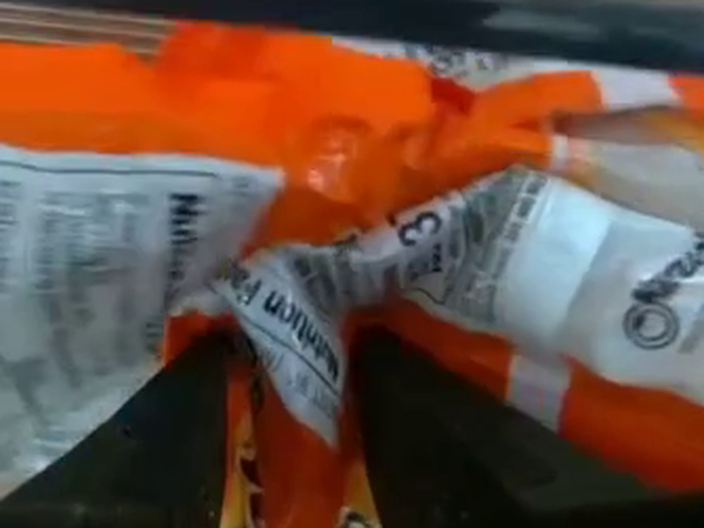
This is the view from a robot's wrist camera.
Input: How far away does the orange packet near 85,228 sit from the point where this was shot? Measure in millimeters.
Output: 81
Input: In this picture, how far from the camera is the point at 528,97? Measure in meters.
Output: 0.095
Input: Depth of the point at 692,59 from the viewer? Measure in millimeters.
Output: 156
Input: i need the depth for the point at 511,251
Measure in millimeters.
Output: 89
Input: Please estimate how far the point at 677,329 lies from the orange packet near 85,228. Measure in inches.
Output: 2.9
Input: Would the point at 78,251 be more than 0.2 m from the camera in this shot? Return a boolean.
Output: false
